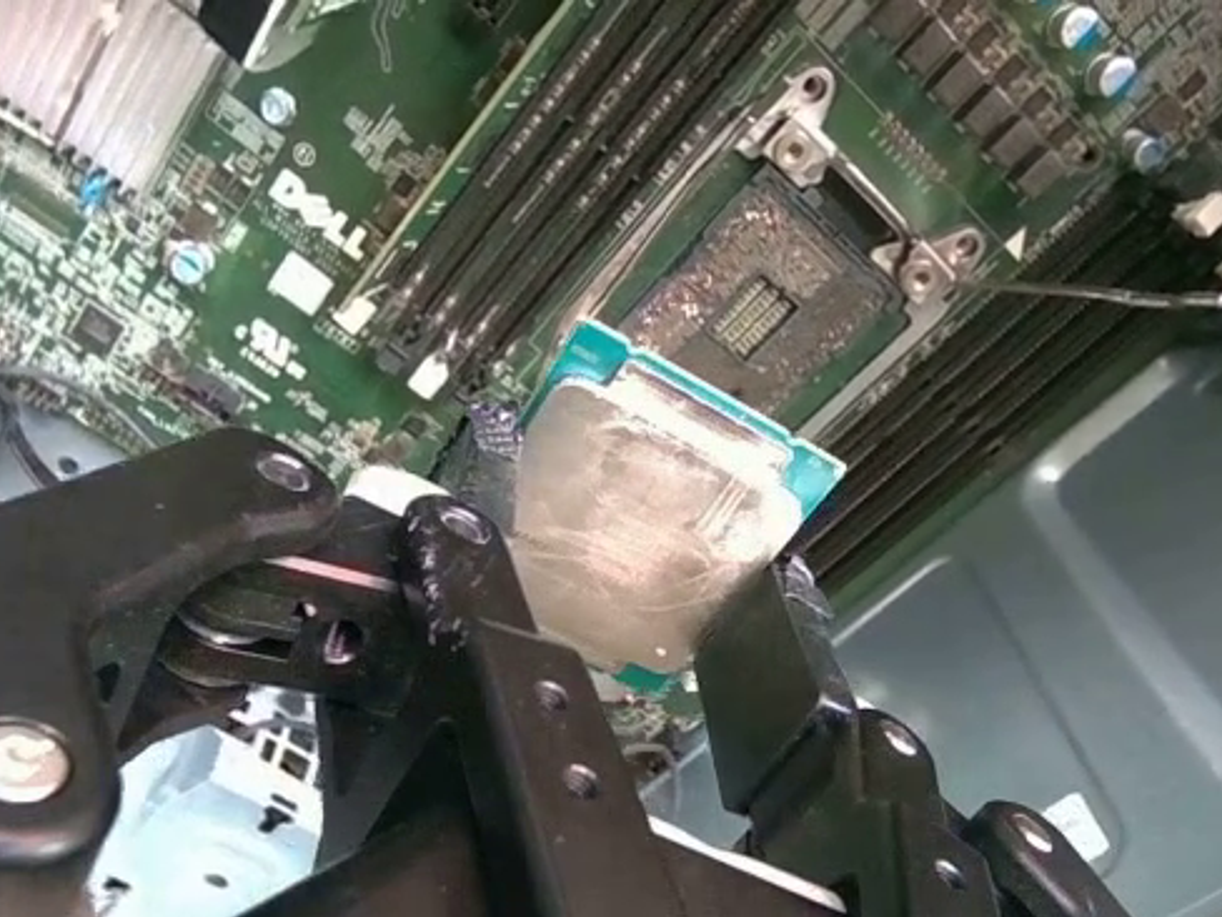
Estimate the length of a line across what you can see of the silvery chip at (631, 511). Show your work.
True size ≈ 3.9 cm
Edges: (522, 448), (743, 577)
Size in the image = sqrt((743 - 522)^2 + (577 - 448)^2) = 256 px
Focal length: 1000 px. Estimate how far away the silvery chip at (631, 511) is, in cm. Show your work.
Distance = focal length * true size / size in the image = 1000 * 3.9 / 256 = 15.2 cm
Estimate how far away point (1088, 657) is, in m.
0.23
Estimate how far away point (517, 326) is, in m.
0.26
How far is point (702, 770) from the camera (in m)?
0.33
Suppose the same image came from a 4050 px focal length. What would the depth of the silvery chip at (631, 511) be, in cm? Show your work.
Distance = focal length * true size / size in the image = 4050 * 3.9 / 256 = 61.7 cm
